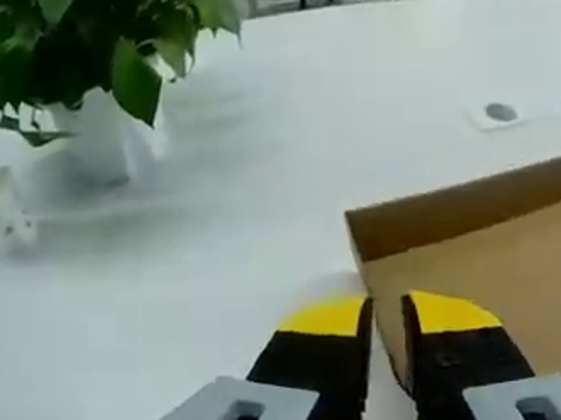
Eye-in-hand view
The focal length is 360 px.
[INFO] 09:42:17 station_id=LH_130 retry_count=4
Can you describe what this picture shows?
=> A gripper with two fingers reaches over a white table toward an open brown cardboard box, with a leafy green plant in a white pot at the upper left.
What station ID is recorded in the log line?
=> The station ID recorded is LH_130.
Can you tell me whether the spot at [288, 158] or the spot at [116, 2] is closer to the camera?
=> The spot at [116, 2].
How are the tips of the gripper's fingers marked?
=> The fingers are black with bright yellow patches at their tips.
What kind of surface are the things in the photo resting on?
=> They are resting on a smooth white tabletop.
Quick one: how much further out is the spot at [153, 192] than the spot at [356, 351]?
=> About 31.1 centimetres.
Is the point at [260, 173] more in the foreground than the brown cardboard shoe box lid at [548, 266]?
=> No.
